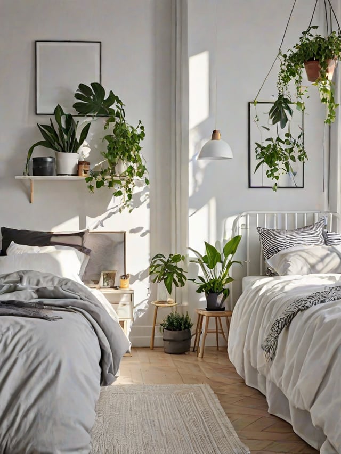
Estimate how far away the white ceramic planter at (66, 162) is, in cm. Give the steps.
Edge pixels: (67, 152), (67, 175)
True size ≈ 19.4 cm
Apparent size = 175 − 152 = 23 px
Focal length ≈ 530 px
Distance from the camera = focal length × true size / apparent size = 530 × 19.4 / 23 = 447.0 cm
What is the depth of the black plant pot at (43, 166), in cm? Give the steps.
Edge pixels: (32, 166), (55, 166)
True size ≈ 19.3 cm
Apparent size = 55 − 32 = 23 px
Distance from the camera = focal length × true size / apparent size = 530 × 19.3 / 23 = 444.7 cm
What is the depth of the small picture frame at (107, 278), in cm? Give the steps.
Edge pixels: (99, 279), (115, 279)
True size ≈ 13.5 cm
Apparent size = 115 − 99 = 16 px
Distance from the camera = focal length × true size / apparent size = 530 × 13.5 / 16 = 447.2 cm
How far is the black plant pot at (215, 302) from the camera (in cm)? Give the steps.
Edge pixels: (205, 298), (225, 298)
True size ≈ 16.5 cm
Apparent size = 225 − 205 = 20 px
Distance from the camera = focal length × true size / apparent size = 530 × 16.5 / 20 = 437.2 cm
